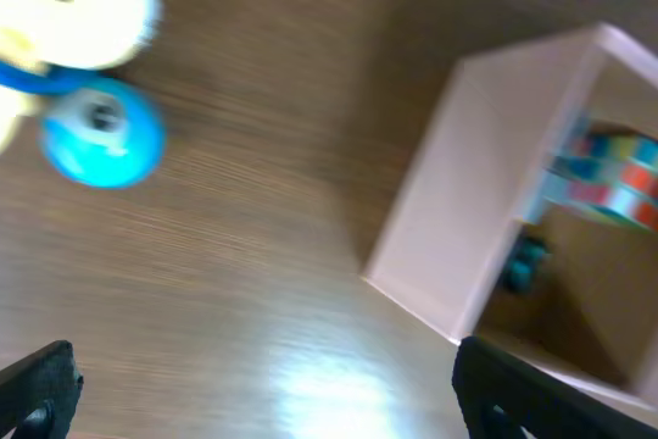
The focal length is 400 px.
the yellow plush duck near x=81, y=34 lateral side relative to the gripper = left
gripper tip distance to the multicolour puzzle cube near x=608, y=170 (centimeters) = 33.9
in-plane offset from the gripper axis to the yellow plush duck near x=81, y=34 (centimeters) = left by 8.2 / up by 7.0
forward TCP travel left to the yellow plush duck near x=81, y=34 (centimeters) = 11.7
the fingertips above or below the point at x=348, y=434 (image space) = above
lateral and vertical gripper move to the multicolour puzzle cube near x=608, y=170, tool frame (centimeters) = right by 25.9 / down by 2.5
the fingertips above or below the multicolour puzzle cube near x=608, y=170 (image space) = below
